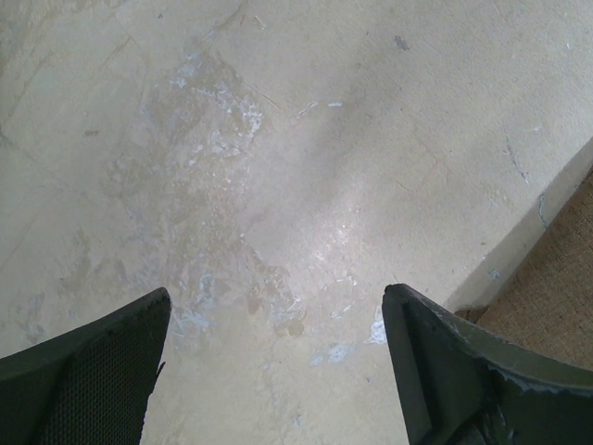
Could you check which is nearer to the camera, the spot at pixel (567, 76) or the spot at pixel (244, 139)?
Answer: the spot at pixel (567, 76)
The spot at pixel (388, 379) is how far from the camera (cm)? Round it.
Answer: approximately 29 centimeters
Could you estimate how far the spot at pixel (460, 79) is from the camera (cm)? Round it.
Answer: approximately 24 centimeters
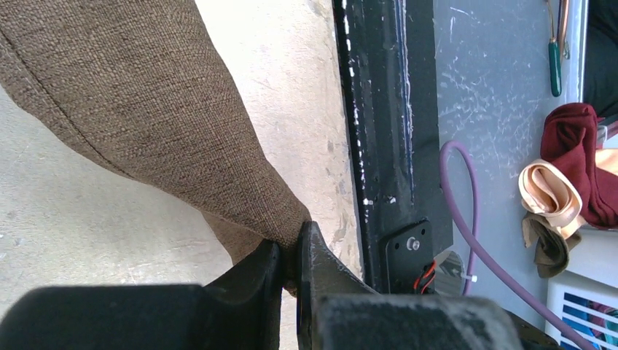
Could you check which is nearer to the camera, the spot at pixel (186, 211) or the spot at pixel (556, 35)?
Answer: the spot at pixel (186, 211)
The spot at pixel (189, 235) is how far from the camera (cm)? Round it.
Answer: approximately 19 centimeters
Could you estimate how far the spot at pixel (579, 249) is from the camera (cm)? Round it.
Answer: approximately 51 centimeters
